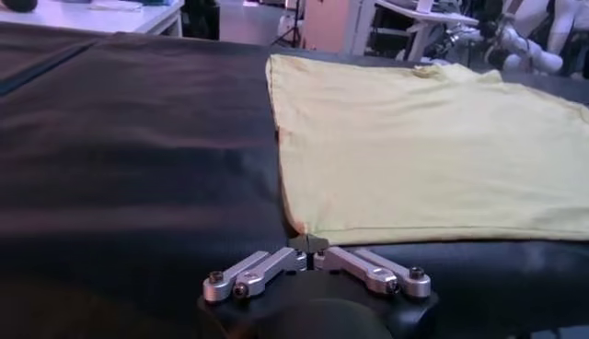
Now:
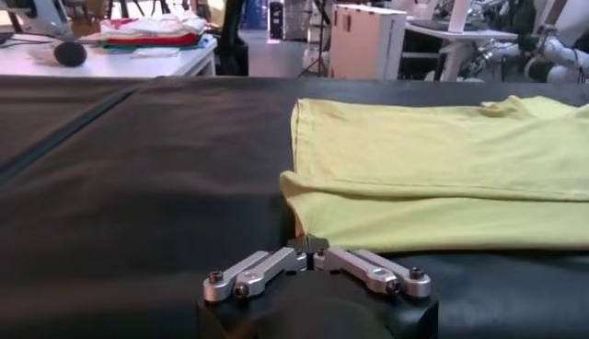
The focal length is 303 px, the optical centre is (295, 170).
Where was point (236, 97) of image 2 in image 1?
[198, 59]
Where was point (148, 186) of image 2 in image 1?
[105, 137]
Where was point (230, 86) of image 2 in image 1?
[193, 48]
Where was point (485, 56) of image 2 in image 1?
[452, 39]
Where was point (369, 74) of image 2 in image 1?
[338, 47]
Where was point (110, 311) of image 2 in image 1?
[67, 237]
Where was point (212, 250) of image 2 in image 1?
[161, 193]
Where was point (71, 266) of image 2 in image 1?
[29, 201]
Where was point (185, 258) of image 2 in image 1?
[137, 198]
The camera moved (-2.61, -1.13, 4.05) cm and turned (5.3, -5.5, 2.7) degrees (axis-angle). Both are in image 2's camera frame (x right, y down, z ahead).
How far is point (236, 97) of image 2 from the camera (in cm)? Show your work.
In image 1: (198, 59)
Lens distortion: small
Corrected for the turn = (198, 59) rotated by (-5.3, 5.5, -2.7) degrees = (227, 96)
Shift in x = 227 - 236 = -9 px, too small to triangulate
Depth: about 53.9 cm
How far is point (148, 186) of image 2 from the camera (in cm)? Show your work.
In image 1: (105, 137)
Lens distortion: small
Corrected for the turn = (105, 137) rotated by (-5.3, 5.5, -2.7) degrees = (143, 174)
Shift in y = 174 - 186 = -12 px
Pixels from centre = 174 - 170 = 4 px
Depth = (focal length * move down - pixels from centre * move ahead) / shift = (303 * (-1.13) - 4 * 4.05) / (-12) = (-342.39 - 16.2) / (-12) = -358.59 / (-12) = 29.9 cm
